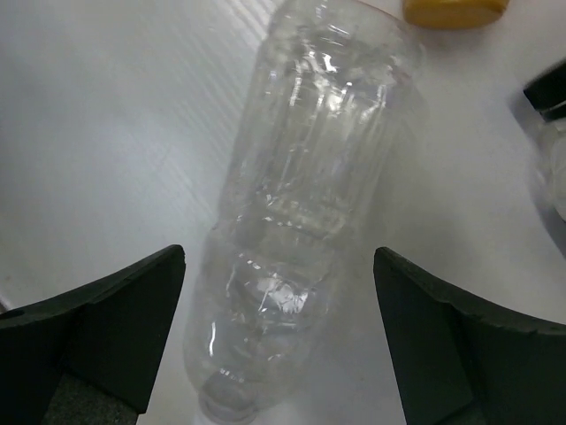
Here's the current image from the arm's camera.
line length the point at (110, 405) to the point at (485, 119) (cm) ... 18.5
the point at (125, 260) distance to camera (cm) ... 20.3
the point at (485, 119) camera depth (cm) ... 16.5
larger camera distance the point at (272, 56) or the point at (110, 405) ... point at (272, 56)
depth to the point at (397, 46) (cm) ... 16.3
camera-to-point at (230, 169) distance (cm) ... 18.4
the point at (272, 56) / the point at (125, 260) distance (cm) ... 14.1
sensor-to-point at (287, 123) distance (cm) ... 17.6
